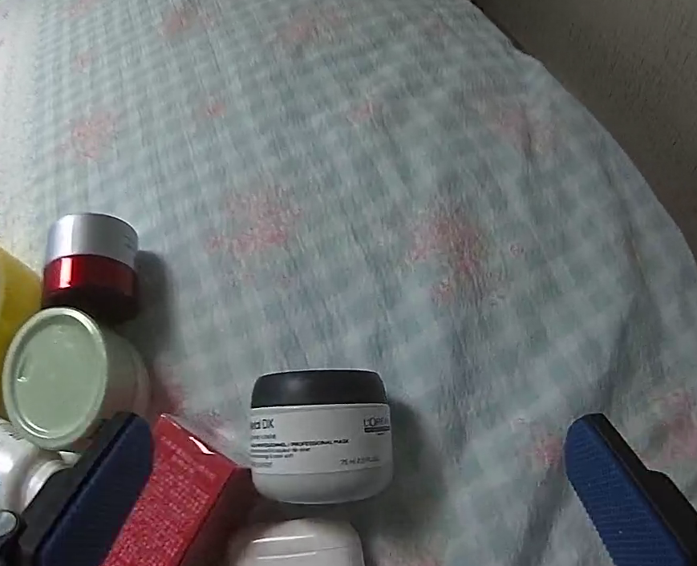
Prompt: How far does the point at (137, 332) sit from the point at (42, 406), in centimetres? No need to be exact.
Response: 7 centimetres

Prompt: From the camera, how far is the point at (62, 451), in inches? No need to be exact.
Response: Estimated at 8 inches.

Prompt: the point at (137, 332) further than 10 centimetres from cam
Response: yes

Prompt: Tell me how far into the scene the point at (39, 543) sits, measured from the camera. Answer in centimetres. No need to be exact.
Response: Estimated at 6 centimetres.

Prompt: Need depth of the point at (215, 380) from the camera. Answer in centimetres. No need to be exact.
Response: That's 23 centimetres.

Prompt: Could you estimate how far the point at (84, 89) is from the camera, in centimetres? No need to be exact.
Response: Roughly 33 centimetres.

